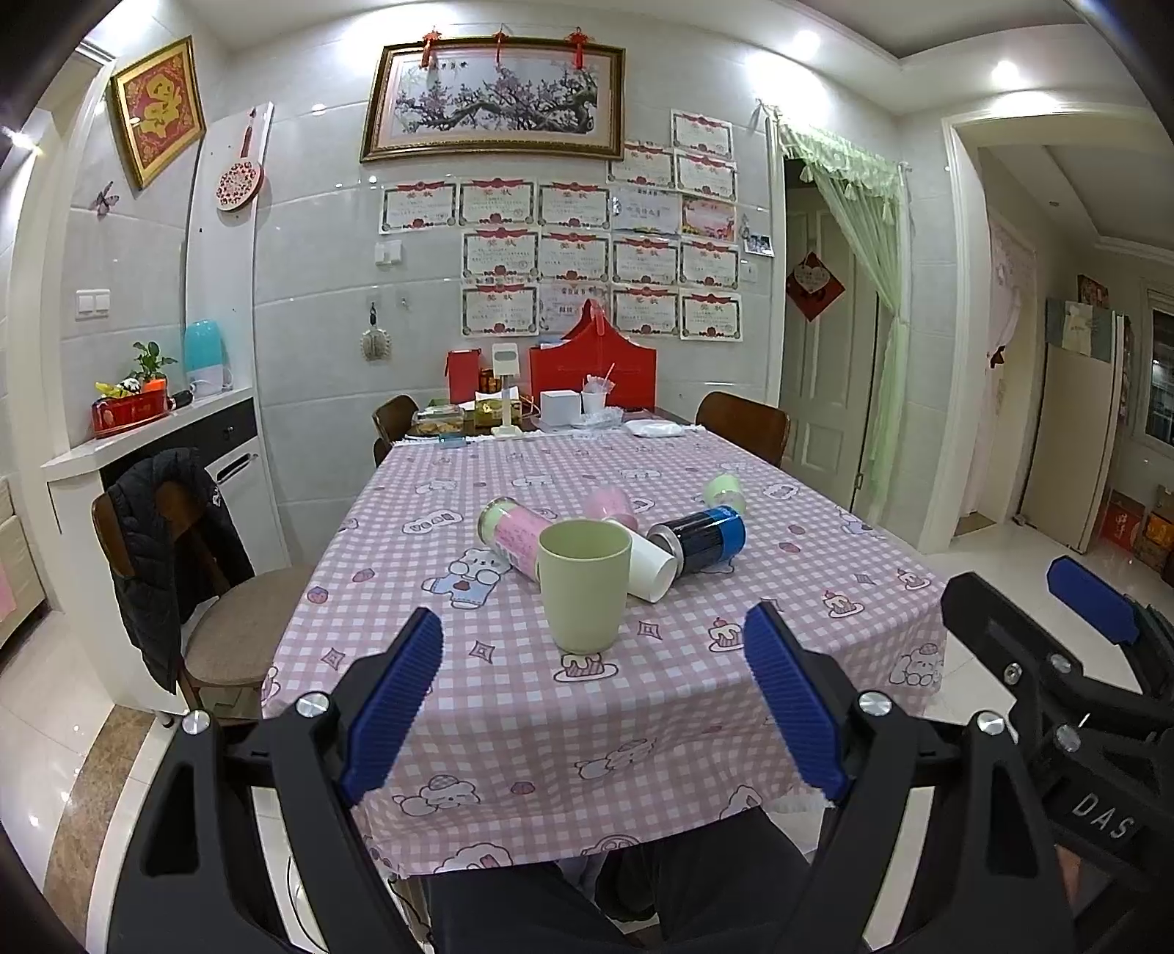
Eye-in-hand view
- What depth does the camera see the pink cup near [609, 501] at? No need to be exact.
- 23 inches.
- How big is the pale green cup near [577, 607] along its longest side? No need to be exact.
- 5 inches.
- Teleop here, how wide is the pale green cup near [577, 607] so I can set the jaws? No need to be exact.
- 3 inches.
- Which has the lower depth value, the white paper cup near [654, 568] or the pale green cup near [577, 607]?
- The pale green cup.
